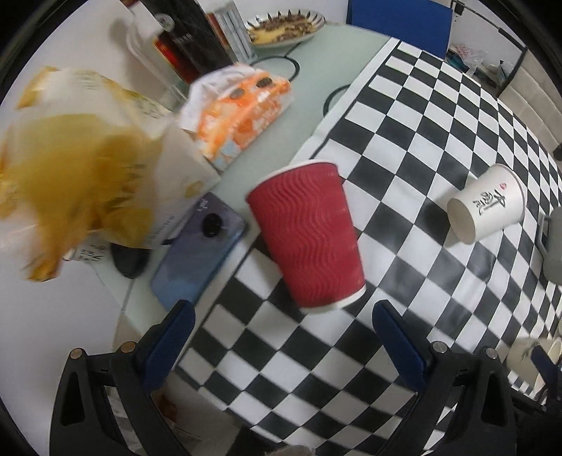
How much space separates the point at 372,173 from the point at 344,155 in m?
0.039

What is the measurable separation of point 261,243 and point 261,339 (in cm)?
10.8

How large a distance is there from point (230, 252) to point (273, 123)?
0.176 metres

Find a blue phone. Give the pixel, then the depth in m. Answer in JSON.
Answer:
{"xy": [197, 249], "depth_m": 0.244}

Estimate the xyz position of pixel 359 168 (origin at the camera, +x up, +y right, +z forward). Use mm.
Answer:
(79, 87, 226)

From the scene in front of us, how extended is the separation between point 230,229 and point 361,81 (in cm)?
28.2

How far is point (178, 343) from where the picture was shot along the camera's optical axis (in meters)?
0.089

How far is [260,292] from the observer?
9.01 inches

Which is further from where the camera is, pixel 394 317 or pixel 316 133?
pixel 316 133

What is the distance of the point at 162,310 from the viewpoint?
0.832 ft

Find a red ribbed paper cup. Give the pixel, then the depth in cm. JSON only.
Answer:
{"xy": [307, 235], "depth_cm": 16.0}

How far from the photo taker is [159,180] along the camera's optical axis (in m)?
0.165

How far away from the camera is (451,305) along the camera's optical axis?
0.184 metres

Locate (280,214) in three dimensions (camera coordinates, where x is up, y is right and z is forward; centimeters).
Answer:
(1.8, -0.1, 16.3)

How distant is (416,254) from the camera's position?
0.202 meters

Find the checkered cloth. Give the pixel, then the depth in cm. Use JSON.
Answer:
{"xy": [403, 147], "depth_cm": 21.8}

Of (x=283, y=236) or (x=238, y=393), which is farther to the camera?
(x=238, y=393)

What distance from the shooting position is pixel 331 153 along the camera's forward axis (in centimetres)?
23.5

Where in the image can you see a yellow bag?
(77, 168)

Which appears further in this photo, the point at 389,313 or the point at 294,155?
the point at 294,155

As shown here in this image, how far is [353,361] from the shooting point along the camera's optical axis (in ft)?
0.652

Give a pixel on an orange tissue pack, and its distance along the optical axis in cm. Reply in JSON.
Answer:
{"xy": [242, 116], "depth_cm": 21.0}
